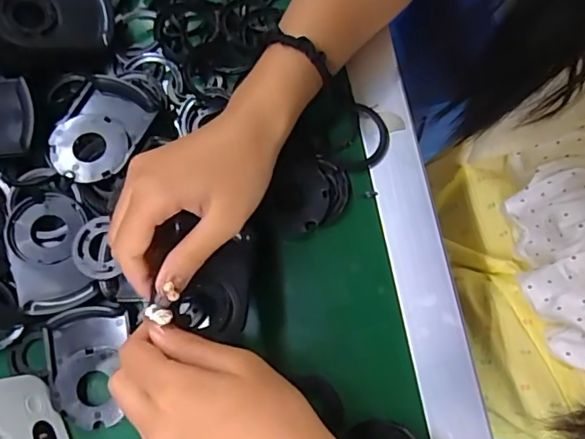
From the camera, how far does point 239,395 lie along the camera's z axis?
0.25 metres

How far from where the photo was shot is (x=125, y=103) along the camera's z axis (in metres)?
0.39

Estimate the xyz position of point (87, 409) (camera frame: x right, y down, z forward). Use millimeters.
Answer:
(-138, 128, 348)

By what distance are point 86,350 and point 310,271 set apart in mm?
163

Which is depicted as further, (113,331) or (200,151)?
(113,331)

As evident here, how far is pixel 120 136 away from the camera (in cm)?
37.4

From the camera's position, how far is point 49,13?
0.39 m

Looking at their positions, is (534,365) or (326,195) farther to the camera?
(534,365)

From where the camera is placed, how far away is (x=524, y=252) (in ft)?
1.55

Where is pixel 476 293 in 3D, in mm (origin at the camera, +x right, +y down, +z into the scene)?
(177, 71, 482)

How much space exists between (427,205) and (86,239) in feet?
0.80

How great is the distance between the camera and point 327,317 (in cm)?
35.1

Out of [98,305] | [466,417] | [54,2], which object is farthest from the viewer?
[54,2]

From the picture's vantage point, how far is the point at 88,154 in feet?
1.21

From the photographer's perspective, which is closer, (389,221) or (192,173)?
(192,173)

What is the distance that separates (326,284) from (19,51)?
28.4cm

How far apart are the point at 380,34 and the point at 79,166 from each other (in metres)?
0.24

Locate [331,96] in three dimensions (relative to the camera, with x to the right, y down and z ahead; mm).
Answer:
(29, -94, 386)

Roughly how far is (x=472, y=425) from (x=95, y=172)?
30.3cm

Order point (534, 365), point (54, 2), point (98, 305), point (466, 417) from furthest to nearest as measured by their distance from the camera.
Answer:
point (534, 365), point (54, 2), point (98, 305), point (466, 417)

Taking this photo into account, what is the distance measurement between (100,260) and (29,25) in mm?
187

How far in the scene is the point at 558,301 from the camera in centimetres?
43.1

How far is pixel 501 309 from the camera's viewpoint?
0.46 m
